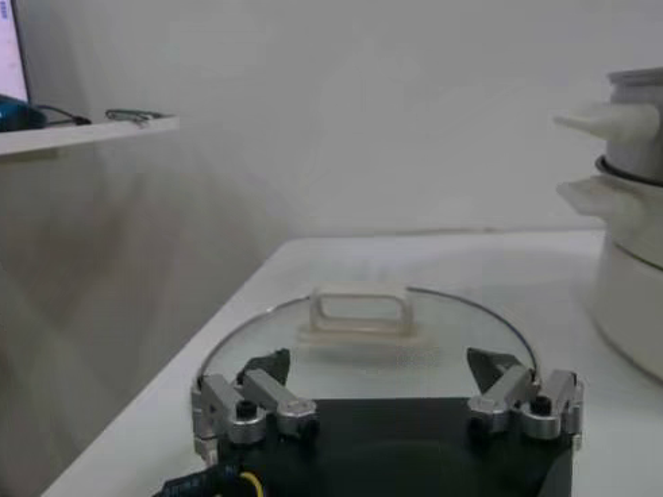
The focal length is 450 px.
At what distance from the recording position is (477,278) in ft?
1.727

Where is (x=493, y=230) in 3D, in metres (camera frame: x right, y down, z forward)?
(0.255, -0.028, 0.683)

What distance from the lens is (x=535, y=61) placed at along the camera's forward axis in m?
0.596

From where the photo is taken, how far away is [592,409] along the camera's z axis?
298mm

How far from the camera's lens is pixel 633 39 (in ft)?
1.847

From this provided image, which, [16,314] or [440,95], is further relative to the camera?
[16,314]

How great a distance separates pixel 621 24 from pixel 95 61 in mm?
777

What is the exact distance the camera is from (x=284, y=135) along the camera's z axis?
70.4 centimetres

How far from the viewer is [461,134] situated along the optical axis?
64.8 cm

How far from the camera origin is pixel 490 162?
652mm

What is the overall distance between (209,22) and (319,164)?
0.262 m

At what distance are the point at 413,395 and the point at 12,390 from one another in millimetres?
1043

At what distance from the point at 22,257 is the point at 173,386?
2.255ft

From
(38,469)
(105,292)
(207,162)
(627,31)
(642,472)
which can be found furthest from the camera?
(38,469)

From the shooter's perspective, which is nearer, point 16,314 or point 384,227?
point 384,227

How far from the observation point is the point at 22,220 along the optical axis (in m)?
0.855

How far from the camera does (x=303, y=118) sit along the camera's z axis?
2.261ft

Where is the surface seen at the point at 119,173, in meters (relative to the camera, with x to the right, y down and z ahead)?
(-0.364, -0.129, 0.784)

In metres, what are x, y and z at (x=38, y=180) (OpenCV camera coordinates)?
(-0.524, -0.122, 0.820)

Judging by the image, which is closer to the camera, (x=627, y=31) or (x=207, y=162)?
(x=627, y=31)

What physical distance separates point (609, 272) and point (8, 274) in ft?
3.368

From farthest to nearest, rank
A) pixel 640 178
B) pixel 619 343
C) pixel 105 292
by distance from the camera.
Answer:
1. pixel 105 292
2. pixel 619 343
3. pixel 640 178

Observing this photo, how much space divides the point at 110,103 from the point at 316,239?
40.6 centimetres
